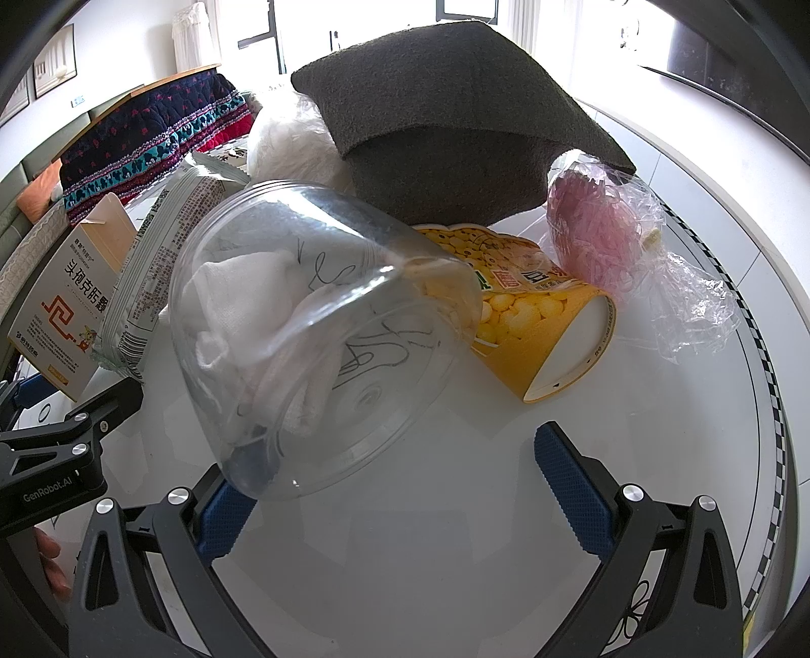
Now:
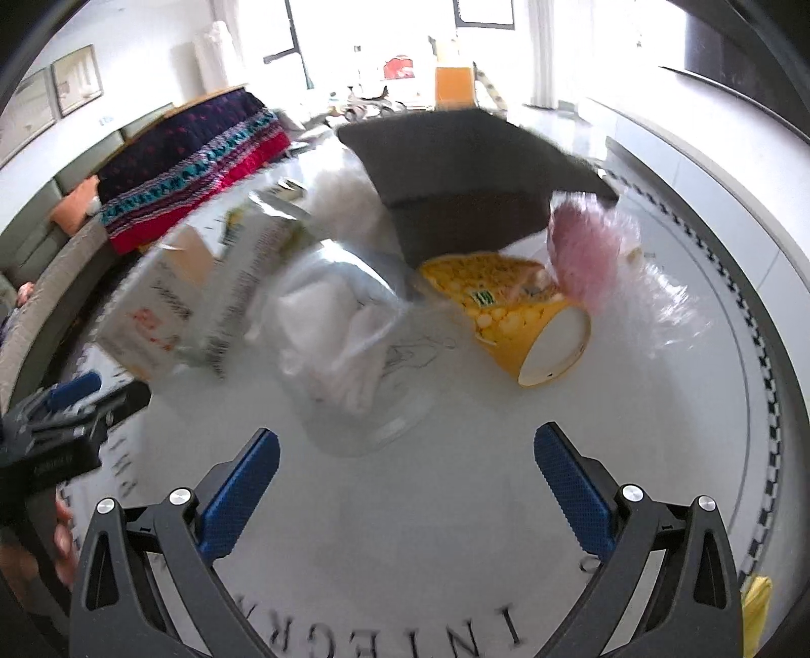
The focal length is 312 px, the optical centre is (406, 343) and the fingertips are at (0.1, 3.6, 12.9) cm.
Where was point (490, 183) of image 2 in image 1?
[488, 118]
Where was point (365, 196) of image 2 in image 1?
[321, 150]
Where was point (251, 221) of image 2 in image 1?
[178, 184]
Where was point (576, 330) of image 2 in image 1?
[596, 328]
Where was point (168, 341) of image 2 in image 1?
[83, 338]
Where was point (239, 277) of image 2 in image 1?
[159, 255]
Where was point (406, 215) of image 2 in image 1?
[371, 165]
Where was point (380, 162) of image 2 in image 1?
[342, 95]
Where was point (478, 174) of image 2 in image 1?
[473, 104]
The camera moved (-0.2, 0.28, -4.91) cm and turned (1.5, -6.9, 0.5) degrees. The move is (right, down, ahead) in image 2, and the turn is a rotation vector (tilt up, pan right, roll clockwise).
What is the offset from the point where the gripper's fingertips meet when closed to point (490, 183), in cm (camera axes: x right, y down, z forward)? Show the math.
Same point in image 1: (488, 118)
Lens distortion: too large to triangulate
Depth ≈ 14.1 cm
Right of the camera ≈ 4.3 cm
Down from the camera ≈ -8.2 cm
Offset = (right, down, depth) - fingertips = (4.3, -8.2, 14.1) - (0.1, 3.6, 12.9) = (4.2, -11.8, 1.2) cm
If I closed now, would that point be between the fingertips? no
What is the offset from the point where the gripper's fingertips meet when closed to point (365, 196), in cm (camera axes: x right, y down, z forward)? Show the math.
Same point in image 1: (321, 150)
Lens distortion: too large to triangulate
Depth ≈ 16.3 cm
Right of the camera ≈ -2.3 cm
Down from the camera ≈ -8.4 cm
Offset = (right, down, depth) - fingertips = (-2.3, -8.4, 16.3) - (0.1, 3.6, 12.9) = (-2.4, -12.0, 3.4) cm
If I closed now, would that point be between the fingertips? no
